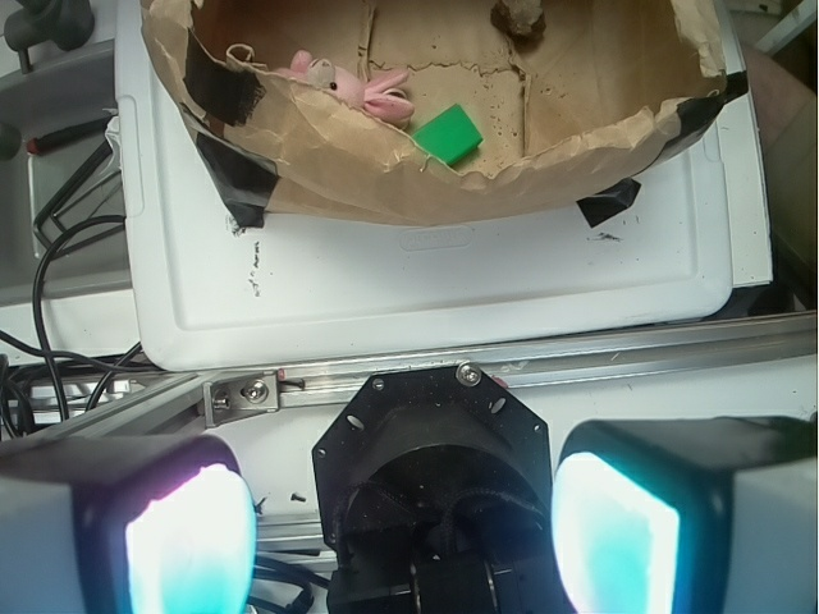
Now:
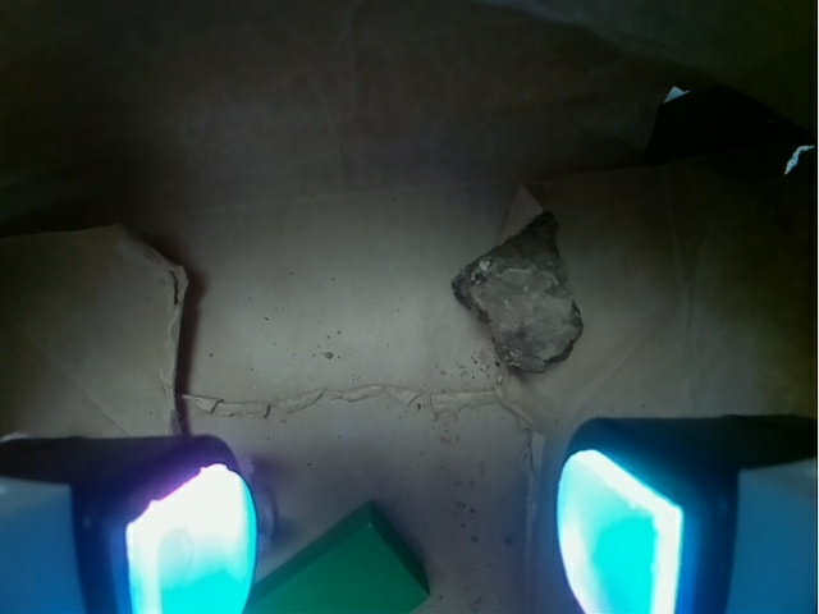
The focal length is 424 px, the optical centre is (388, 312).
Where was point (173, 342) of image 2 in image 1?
[363, 37]
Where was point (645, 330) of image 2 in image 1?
[575, 41]
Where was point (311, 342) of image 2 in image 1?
[426, 40]
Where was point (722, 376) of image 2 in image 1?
[609, 60]
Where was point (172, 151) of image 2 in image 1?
out of view
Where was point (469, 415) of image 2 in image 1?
[496, 74]
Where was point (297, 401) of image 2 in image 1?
[420, 65]
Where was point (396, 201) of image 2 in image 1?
out of view
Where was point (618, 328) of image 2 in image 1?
[563, 39]
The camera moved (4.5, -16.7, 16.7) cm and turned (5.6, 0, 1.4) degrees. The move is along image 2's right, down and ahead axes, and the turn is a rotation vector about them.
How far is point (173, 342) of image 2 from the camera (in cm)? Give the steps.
Same point in image 1: (363, 37)
Lens distortion: too large to triangulate
Depth ≈ 12.9 cm
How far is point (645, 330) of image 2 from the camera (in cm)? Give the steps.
Same point in image 1: (575, 41)
Lens distortion: too large to triangulate
Depth ≈ 12.6 cm
